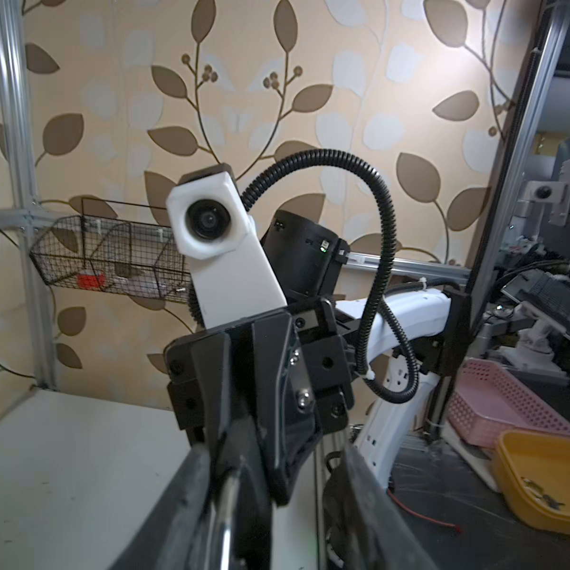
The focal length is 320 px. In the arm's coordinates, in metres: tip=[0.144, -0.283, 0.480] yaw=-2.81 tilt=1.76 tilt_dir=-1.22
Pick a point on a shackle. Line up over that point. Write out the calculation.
Shackle: at (229, 504)
Going straight down, the gripper lands at: (272, 487)
Gap right in the picture ≈ -0.011 m
Gap up in the picture ≈ -0.017 m
Picture right, in the arm's axes = (cos(yaw), sin(yaw)) = (cos(-2.81), sin(-2.81)) = (-0.946, -0.326)
Picture up, in the arm's axes = (-sin(yaw), cos(yaw)) = (0.326, -0.946)
Move = gap right * picture right + gap up * picture up = -0.011 * (-0.946, -0.326) + (-0.017) * (0.326, -0.946) = (0.005, 0.020) m
Target = tip + move = (0.144, -0.283) + (0.005, 0.020) = (0.149, -0.263) m
Distance to move = sqrt(0.005^2 + 0.020^2) = 0.021 m
Already lined up (within 0.02 m)? 0.021 >= 0.02, so no
